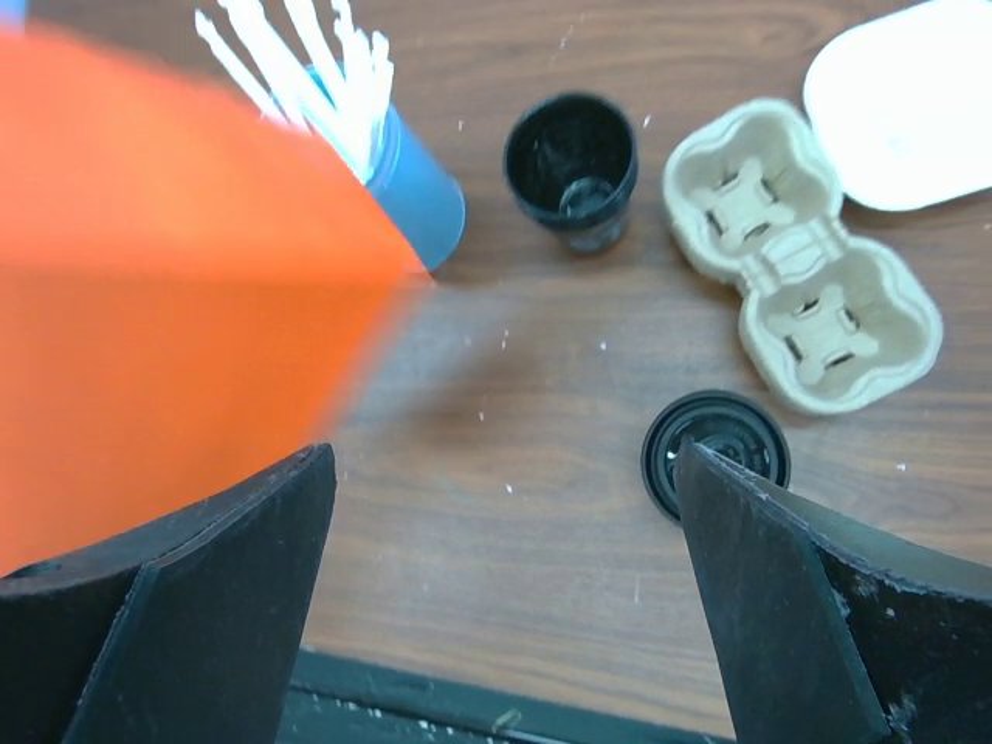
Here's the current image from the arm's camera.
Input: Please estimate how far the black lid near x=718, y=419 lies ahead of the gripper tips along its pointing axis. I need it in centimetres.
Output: 13.7
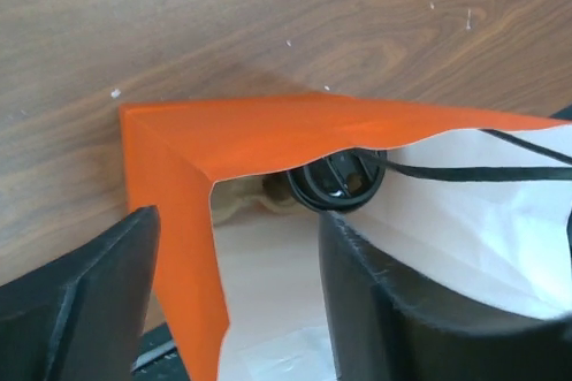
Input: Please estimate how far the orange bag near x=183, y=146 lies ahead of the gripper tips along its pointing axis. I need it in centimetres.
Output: 5.4
